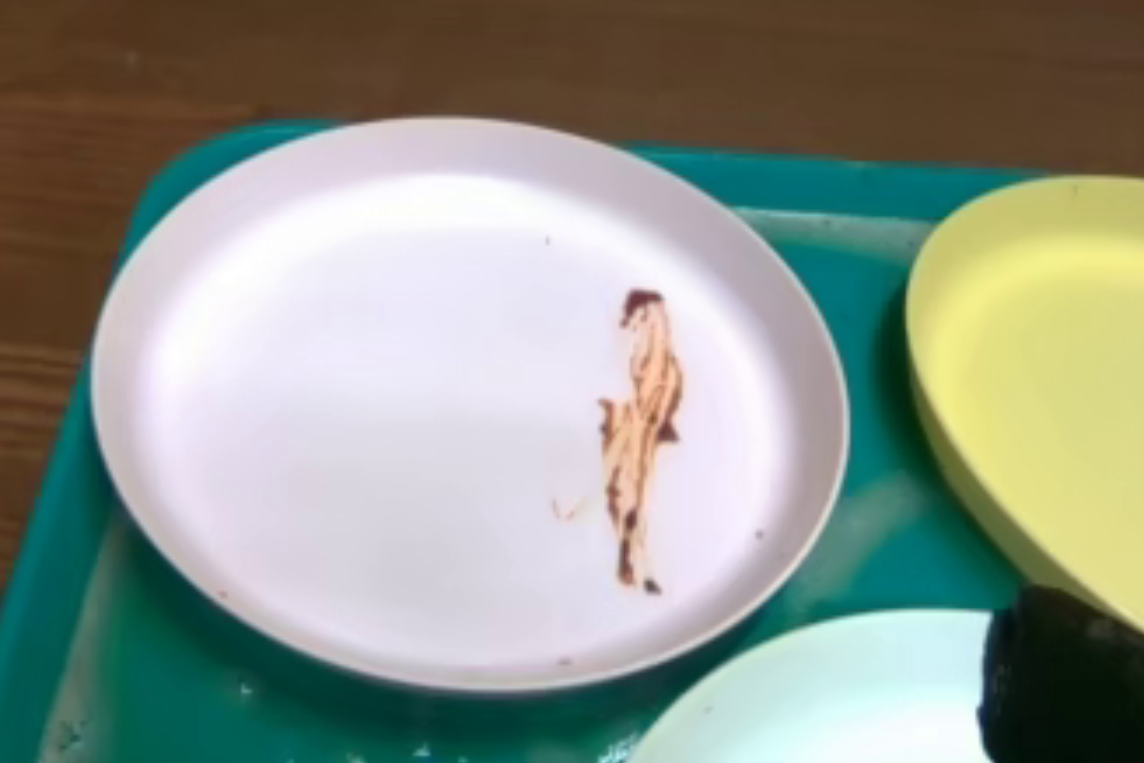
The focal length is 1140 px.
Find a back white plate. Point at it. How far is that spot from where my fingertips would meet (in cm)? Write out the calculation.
Where the fingertips would meet: pixel (427, 636), depth: about 9.5 cm
Back white plate: pixel (358, 348), depth: about 30.4 cm
Ahead = object depth - fingertip depth = 30.4 - 9.5 = 20.9 cm
Right of the fingertips: about -2.0 cm
Down from the fingertips: about -0.3 cm
Straight-line distance = sqrt(ahead^2 + right^2 + down^2) = sqrt(20.9^2 + (-2.0)^2 + (-0.3)^2) = 21.0 cm
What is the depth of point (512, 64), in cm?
42.4
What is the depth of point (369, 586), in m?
0.251
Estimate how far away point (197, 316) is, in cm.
30.0
